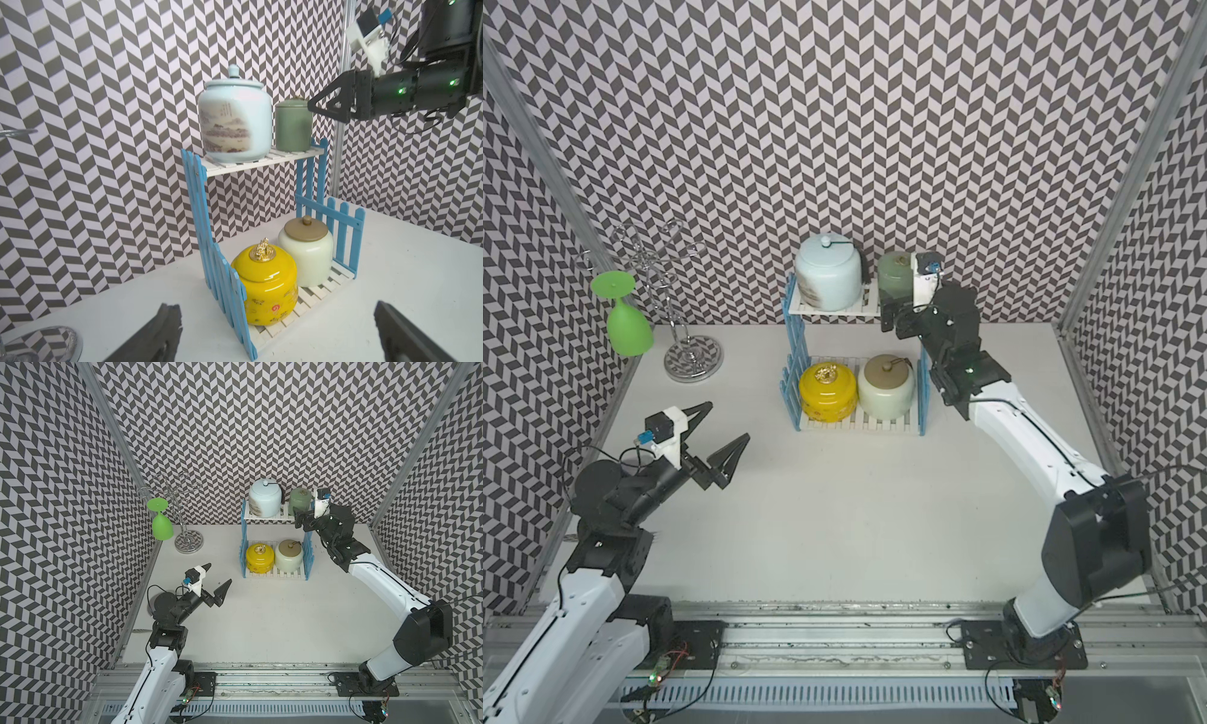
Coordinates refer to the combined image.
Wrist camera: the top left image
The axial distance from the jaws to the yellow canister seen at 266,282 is 18 centimeters.
